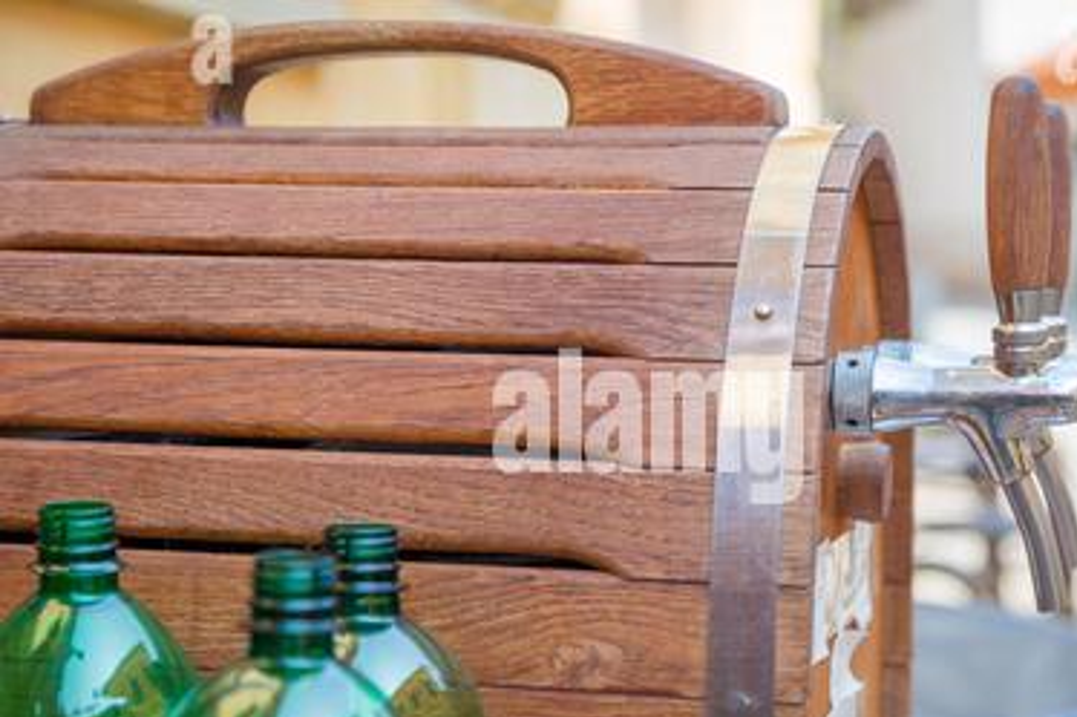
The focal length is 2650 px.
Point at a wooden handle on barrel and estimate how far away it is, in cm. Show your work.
Position in the image: (280, 47)
Opposite edges: (44, 87), (781, 99)
Size in the image = sqrt((781 - 44)^2 + (99 - 87)^2) = 737 px
Actual size ≈ 39.6 cm
Depth = focal length * actual size / size in the image = 2650 * 39.6 / 737 = 142.4 cm
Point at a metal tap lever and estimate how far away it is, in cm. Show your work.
Position in the image: (1020, 349)
Opposite edges: (1015, 79), (1038, 603)
Size in the image = sqrt((1038 - 1015)^2 + (603 - 79)^2) = 525 px
Actual size ≈ 25.5 cm
Depth = focal length * actual size / size in the image = 2650 * 25.5 / 525 = 128.7 cm
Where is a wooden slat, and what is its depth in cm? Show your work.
Position in the image: (398, 131)
Opposite edges: (10, 131), (856, 139)
Size in the image = sqrt((856 - 10)^2 + (139 - 131)^2) = 846 px
Actual size ≈ 44.8 cm
Depth = focal length * actual size / size in the image = 2650 * 44.8 / 846 = 140.3 cm
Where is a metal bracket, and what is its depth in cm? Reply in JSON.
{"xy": [753, 496], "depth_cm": 122.7}
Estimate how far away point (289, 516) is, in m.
1.293
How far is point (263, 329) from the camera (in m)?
1.329
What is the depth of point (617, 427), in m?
1.263
